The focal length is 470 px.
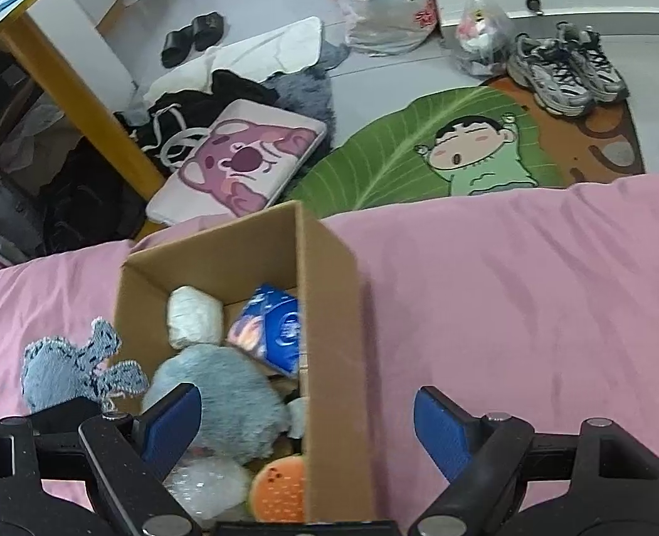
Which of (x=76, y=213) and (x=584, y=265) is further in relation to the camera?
(x=76, y=213)

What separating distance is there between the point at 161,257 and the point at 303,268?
12.9 centimetres

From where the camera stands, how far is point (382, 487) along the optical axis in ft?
0.907

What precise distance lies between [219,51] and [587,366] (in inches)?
62.34

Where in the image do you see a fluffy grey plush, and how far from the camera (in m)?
(224,400), 0.268 m

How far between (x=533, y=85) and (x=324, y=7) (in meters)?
0.879

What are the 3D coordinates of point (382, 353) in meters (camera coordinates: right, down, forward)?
(0.037, 0.060, 0.325)

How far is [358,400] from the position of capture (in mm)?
262

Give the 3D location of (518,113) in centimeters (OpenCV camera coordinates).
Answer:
(43.7, -35.5, 97.2)

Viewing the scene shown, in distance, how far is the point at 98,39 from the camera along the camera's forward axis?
136.6cm

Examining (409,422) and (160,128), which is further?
(160,128)

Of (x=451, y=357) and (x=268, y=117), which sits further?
(x=268, y=117)

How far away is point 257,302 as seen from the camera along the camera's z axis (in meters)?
0.343

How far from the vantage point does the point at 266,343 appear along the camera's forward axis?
31.4 cm

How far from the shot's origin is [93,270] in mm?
458

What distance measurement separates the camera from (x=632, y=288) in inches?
11.08

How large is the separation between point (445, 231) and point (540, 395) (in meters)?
0.144

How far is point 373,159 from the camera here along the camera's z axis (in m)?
1.031
